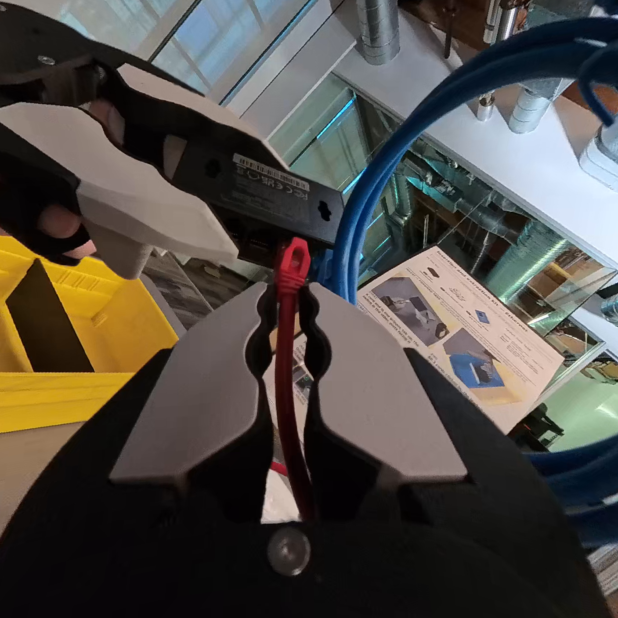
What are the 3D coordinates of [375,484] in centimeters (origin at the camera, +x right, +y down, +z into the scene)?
(1.2, 3.2, 6.5)

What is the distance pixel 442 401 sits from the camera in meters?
0.080

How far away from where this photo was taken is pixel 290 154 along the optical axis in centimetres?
437.8

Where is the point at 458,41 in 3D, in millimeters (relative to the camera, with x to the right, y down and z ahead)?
(1246, -2246, 3007)

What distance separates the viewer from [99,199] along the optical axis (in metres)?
0.114

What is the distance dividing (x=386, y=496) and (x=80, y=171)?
0.423 feet

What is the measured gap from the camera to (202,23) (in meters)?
2.640

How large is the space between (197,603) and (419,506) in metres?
0.037

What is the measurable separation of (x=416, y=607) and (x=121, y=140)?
214 millimetres

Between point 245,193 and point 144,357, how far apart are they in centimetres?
42.3

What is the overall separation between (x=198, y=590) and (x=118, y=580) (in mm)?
11

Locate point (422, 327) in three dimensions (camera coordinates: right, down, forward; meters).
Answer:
(0.172, 0.028, 0.555)

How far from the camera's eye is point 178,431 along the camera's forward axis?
0.234 feet

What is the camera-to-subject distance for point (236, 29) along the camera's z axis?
111.71 inches

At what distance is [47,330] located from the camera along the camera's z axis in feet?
1.306

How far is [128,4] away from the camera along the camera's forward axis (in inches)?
89.01

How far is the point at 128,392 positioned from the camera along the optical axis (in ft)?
0.260

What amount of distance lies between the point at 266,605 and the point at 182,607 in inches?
0.42
